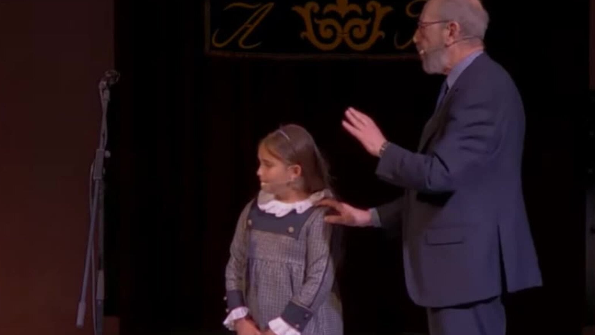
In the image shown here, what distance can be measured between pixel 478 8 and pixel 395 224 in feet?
2.56

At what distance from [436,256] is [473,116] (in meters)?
0.36

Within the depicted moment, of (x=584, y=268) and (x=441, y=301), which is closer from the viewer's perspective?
(x=441, y=301)

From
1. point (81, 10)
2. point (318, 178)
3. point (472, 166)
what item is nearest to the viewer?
point (472, 166)

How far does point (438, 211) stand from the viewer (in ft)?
17.0

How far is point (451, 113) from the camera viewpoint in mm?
5108

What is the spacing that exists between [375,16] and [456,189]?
5.28m

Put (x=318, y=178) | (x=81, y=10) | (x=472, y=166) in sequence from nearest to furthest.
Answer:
(x=472, y=166), (x=318, y=178), (x=81, y=10)

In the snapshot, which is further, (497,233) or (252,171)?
(252,171)

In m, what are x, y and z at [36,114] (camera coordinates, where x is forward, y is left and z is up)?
(10.01, 1.20, 0.24)

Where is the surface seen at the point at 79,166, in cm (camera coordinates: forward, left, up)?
(1010, 101, 1)

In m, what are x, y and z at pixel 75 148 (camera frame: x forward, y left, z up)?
(10.09, 1.03, 0.09)

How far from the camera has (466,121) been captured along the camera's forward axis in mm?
5046

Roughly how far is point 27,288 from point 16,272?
0.32 feet

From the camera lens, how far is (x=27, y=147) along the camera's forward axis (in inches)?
394

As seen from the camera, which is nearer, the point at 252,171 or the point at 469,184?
the point at 469,184

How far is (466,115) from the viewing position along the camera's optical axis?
505 centimetres

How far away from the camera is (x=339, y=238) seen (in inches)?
242

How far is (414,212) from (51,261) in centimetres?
501

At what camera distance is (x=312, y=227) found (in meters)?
5.98

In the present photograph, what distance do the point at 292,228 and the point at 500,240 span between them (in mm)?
976

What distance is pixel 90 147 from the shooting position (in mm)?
10120

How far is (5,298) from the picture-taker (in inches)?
395
